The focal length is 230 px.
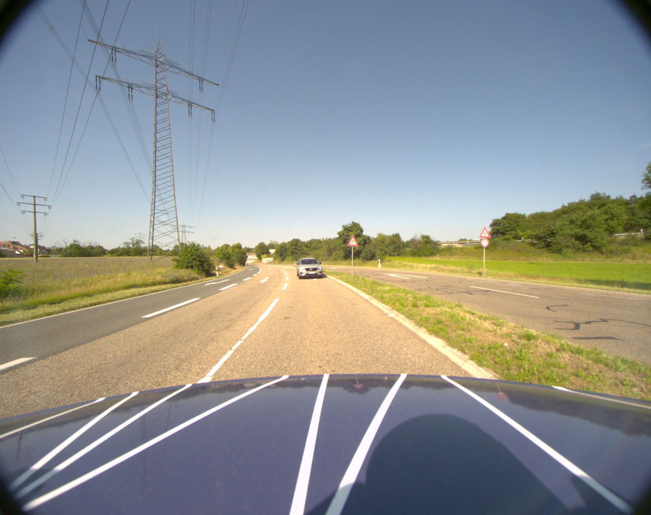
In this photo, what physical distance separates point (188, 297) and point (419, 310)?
10272 millimetres

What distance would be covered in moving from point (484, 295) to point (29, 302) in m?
19.1

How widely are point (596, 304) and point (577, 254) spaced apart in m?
46.5

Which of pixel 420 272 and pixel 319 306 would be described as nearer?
pixel 319 306

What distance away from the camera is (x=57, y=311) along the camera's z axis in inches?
336

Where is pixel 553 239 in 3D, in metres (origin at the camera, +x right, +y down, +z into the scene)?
(43.39, -3.94, 43.80)

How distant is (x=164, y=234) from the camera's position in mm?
57201

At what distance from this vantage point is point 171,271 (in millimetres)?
21760

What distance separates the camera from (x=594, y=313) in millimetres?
5875

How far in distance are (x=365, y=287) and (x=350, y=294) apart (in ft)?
4.07

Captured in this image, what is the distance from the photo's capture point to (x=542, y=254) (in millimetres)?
42494

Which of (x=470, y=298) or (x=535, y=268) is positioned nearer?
(x=470, y=298)

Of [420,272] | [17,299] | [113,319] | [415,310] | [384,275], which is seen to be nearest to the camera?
[415,310]

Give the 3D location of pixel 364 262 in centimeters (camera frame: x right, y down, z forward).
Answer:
(713, 38, 4285)

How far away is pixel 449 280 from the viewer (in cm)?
1429

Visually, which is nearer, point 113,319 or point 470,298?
point 113,319

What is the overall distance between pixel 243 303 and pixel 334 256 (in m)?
47.5

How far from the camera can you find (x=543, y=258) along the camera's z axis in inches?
1540

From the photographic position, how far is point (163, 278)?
17.8 metres

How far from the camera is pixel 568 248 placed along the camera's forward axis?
40.3 meters

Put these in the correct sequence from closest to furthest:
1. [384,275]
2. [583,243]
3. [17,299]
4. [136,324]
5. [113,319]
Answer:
[136,324] → [113,319] → [17,299] → [384,275] → [583,243]

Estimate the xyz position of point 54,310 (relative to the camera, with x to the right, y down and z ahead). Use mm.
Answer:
(-10273, 1918, 8631)

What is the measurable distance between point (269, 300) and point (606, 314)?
10279 millimetres
